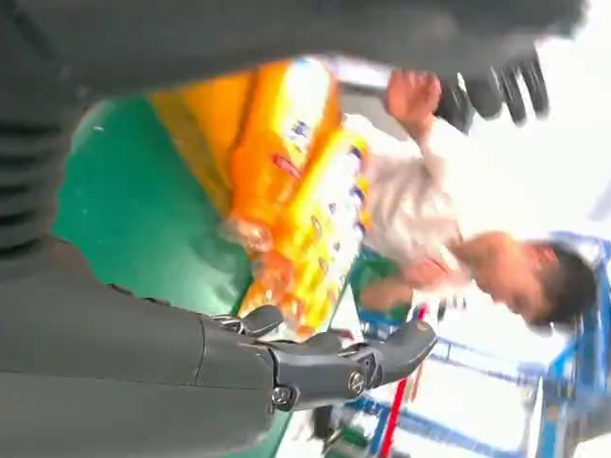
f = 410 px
Prompt: Find the depth of the spot at (252, 163). Answer in centimeters.
Response: 47.9cm.

Prompt: What's the distance from my viewpoint to the spot at (122, 280)? Answer in centimeters.
Response: 37.9cm.

Prompt: What is the true 3D distance from the spot at (276, 294) to the spot at (122, 280)? Answer in centimeters.
Response: 32.6cm.

Prompt: camera to the spot at (276, 294) distance pls
Answer in centimeters.
Response: 67.8cm.

Prompt: Distance, the spot at (254, 175) to the spot at (224, 210)? Answer in centimeters.
Response: 6.4cm.

Prompt: Give the range difference of the spot at (329, 191) relative to the spot at (256, 184). Answer in centimeters.
Response: 14.5cm.

Prompt: Could you estimate how far the spot at (224, 210) is from the camera? Answer in centimeters.
Response: 51.2cm.

